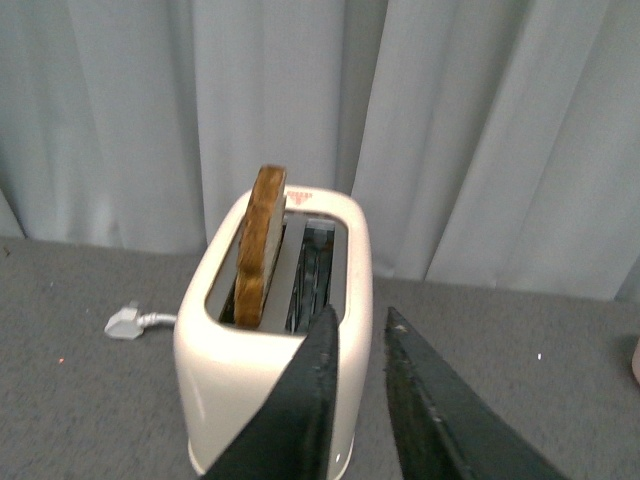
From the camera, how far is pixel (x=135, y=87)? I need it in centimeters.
43.9
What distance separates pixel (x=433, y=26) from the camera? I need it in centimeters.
38.0
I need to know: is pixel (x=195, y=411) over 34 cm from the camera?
nope
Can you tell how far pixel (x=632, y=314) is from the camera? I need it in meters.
0.519
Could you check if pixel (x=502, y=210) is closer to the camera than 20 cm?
nope
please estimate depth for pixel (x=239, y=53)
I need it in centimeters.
41.3
